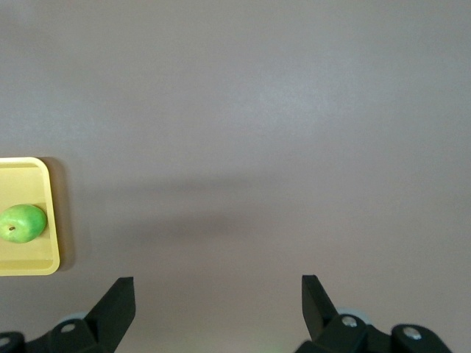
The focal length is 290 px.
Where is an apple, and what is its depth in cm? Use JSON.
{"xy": [23, 222], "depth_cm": 57.2}
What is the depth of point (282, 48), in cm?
56.7
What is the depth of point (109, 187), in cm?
62.5
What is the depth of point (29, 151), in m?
0.62
